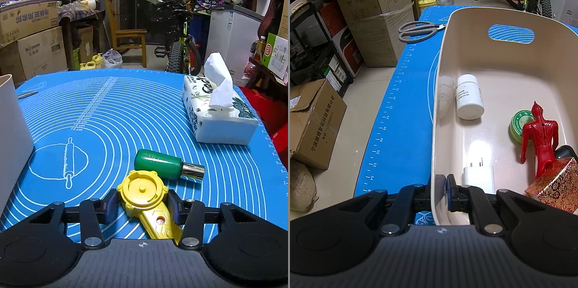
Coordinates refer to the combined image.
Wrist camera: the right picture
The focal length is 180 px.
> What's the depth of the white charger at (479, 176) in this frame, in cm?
19.3 cm.
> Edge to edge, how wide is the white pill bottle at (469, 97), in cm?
3.6 cm.
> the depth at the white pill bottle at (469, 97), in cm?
23.0 cm.
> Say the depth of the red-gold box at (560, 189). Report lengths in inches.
5.7 in.
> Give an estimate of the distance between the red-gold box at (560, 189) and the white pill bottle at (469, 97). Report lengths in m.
0.160 m.
